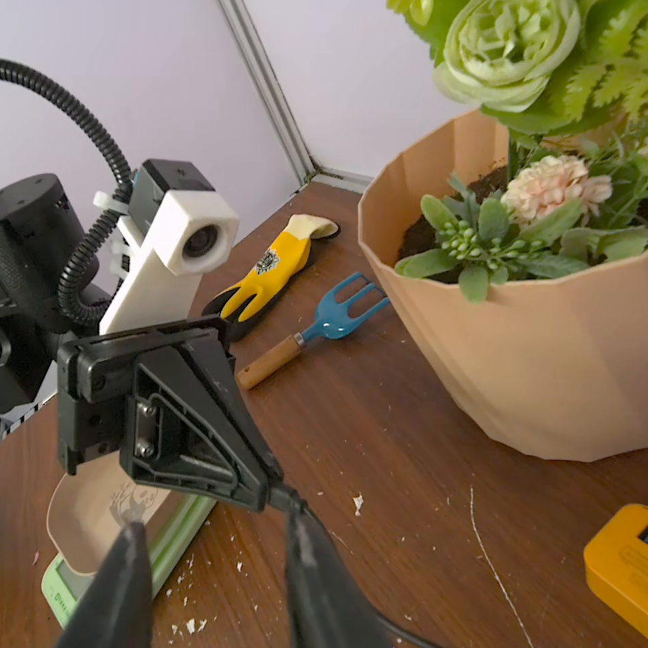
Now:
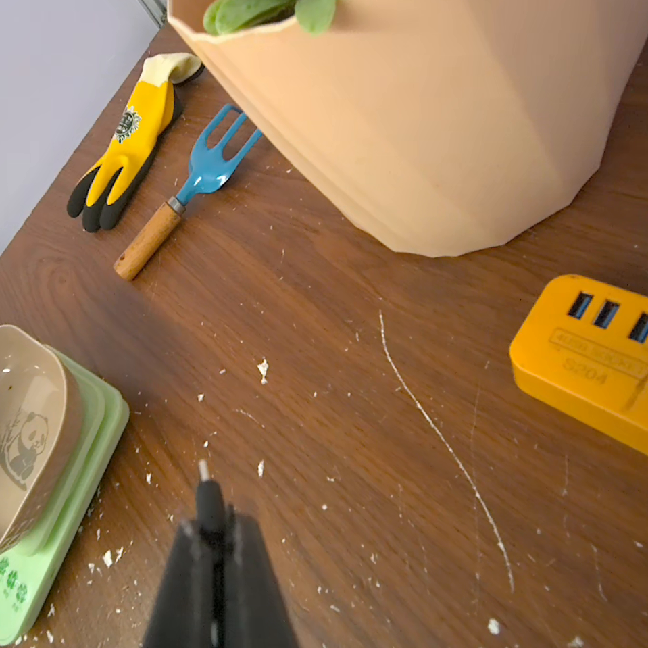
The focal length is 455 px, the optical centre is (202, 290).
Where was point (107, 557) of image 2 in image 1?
[190, 624]
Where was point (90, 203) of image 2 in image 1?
[223, 315]
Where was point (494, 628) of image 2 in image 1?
out of view
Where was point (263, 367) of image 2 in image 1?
[358, 501]
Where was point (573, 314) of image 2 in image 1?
[642, 538]
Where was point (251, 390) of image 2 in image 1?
[345, 518]
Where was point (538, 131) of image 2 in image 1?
[623, 390]
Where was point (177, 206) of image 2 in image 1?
[301, 341]
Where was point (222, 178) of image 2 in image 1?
[344, 331]
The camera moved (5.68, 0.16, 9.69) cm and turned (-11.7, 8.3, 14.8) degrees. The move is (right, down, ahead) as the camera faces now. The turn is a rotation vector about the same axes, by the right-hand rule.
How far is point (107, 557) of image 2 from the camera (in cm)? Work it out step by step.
In image 1: (190, 624)
Lens distortion: small, but non-square pixels can throw off triangulation
Depth by eye ≈ 32.2 cm
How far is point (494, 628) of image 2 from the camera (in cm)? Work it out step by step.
In image 1: out of view, so can't triangulate
Depth by eye ≈ 19.2 cm
